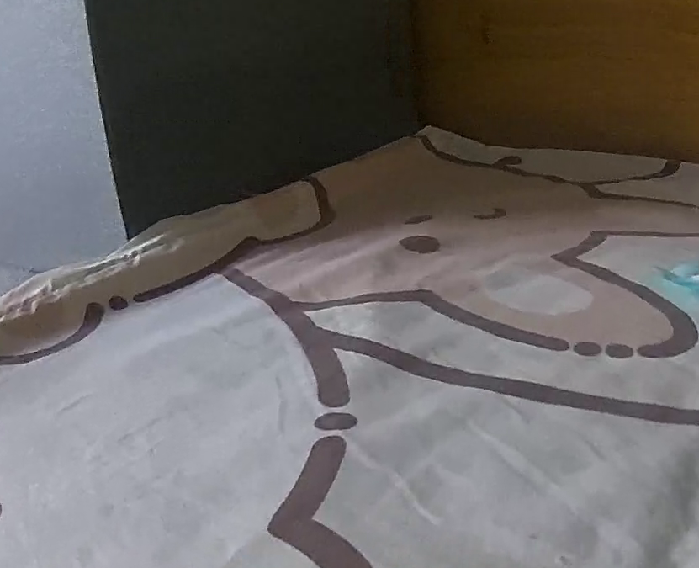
Give me the direct distance from the large dark grey storage box near column 162, row 39 to the patterned bedsheet near column 431, row 418. In centimetres, please. Format: JSON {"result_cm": 34.0}
how much farther is the large dark grey storage box near column 162, row 39 compared to the patterned bedsheet near column 431, row 418
In centimetres, please. Format: JSON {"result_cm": 19.6}
Answer this for the image: the surface at column 574, row 529 closer to the camera than the surface at column 501, row 103? Format: JSON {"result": true}
the depth at the surface at column 11, row 71? In centimetres, please. Format: JSON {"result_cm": 46.5}
Give me the direct distance from the surface at column 296, row 315 to the surface at column 544, row 368. In centimetres, please. Format: JSON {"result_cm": 12.9}
Is the distance from the camera to the surface at column 383, row 463 greater than the distance to the surface at column 544, row 368? Format: JSON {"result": false}
Of the two, the surface at column 296, row 315 and the surface at column 102, row 405, which is closest to the camera? Format: JSON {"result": "surface at column 102, row 405"}
